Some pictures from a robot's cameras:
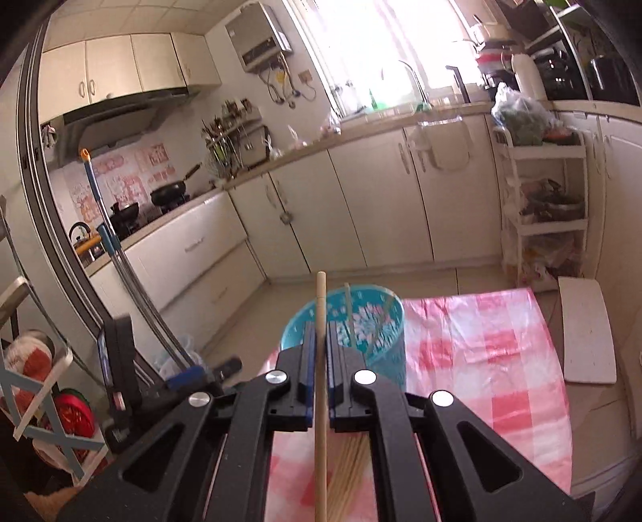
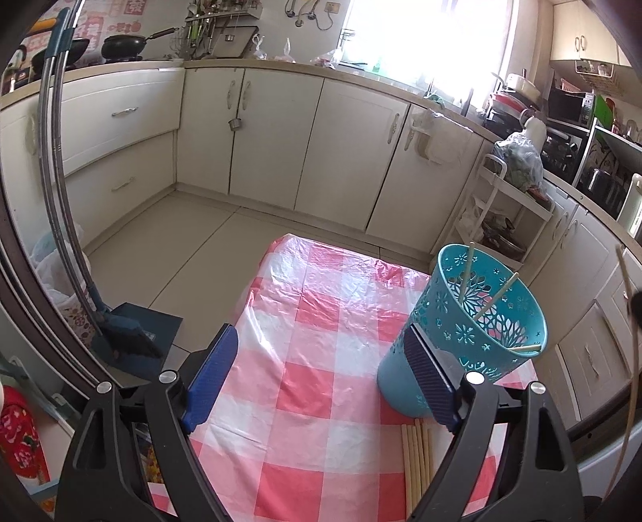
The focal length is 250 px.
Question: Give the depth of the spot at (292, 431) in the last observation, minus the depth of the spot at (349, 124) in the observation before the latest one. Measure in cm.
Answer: -124.0 centimetres

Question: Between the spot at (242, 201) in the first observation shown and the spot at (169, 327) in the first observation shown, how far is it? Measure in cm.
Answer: Approximately 84.7 centimetres

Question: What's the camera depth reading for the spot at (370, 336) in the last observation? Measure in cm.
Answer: Approximately 30.1 centimetres

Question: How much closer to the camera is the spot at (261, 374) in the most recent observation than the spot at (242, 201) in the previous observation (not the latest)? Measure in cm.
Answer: 119.8 centimetres

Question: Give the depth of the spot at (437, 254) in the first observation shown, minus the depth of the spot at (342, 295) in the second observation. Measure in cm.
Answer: 78.9 centimetres

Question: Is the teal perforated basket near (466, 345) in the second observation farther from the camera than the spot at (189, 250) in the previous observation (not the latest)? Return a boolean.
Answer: False

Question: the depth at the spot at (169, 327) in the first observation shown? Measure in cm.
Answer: Approximately 103.3 centimetres

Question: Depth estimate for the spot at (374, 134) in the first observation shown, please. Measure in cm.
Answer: Approximately 94.9 centimetres

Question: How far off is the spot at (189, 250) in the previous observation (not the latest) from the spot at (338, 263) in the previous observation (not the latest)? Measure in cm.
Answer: Approximately 83.1 centimetres

